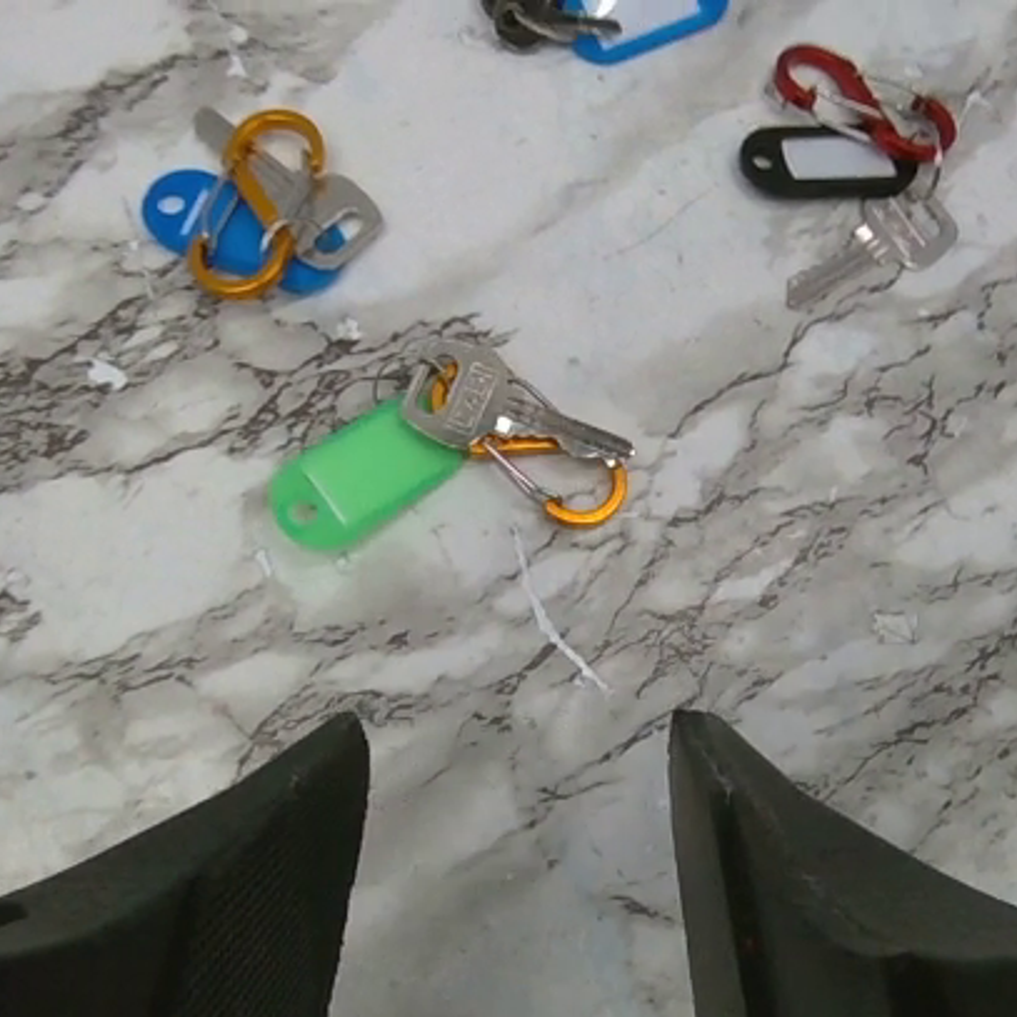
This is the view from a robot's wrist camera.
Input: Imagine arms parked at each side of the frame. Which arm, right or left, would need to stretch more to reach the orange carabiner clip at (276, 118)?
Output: right
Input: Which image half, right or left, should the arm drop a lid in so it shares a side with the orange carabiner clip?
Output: left
